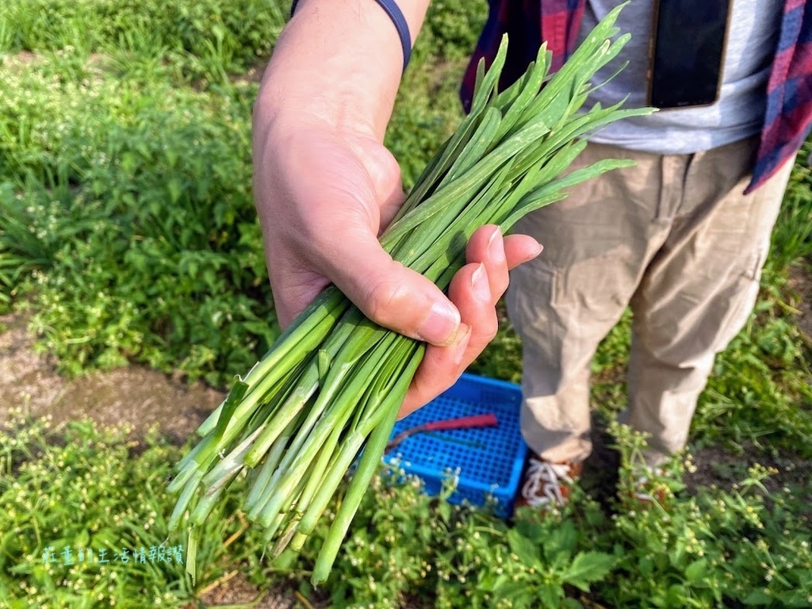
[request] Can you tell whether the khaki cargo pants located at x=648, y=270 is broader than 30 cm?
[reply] Yes
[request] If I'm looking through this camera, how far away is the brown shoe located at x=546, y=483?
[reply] Roughly 217.0 cm
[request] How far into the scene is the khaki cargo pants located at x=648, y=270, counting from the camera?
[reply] Roughly 189.3 cm
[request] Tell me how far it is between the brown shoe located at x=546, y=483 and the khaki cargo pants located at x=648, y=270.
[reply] Roughly 60.7 cm
